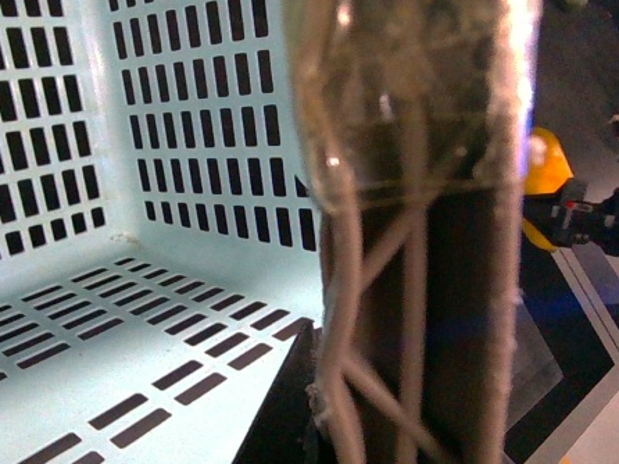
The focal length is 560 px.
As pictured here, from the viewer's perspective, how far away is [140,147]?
0.32 metres

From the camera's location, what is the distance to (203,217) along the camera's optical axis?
0.31 m

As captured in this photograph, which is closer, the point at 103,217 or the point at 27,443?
the point at 27,443

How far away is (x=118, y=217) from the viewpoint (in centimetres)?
34.7

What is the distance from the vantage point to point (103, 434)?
0.667 ft

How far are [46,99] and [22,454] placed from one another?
195mm

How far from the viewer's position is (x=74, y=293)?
300 millimetres

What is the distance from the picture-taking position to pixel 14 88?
0.950ft

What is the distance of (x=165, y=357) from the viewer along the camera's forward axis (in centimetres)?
24.3

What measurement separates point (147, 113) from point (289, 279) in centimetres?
12.6

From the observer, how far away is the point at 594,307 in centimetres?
60.1

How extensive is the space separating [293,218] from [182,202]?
3.05 inches

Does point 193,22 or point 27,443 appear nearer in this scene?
point 27,443

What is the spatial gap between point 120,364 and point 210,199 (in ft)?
0.34

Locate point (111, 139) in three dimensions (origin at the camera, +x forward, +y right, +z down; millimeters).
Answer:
(332, -120, -56)

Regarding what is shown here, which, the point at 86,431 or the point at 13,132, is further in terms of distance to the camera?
the point at 13,132

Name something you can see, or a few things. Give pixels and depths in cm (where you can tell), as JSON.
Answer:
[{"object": "handles", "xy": [414, 242]}, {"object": "empty slotted basket floor", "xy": [54, 367], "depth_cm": 23.9}]

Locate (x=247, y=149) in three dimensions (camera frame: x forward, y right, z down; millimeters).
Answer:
(281, -32, -42)
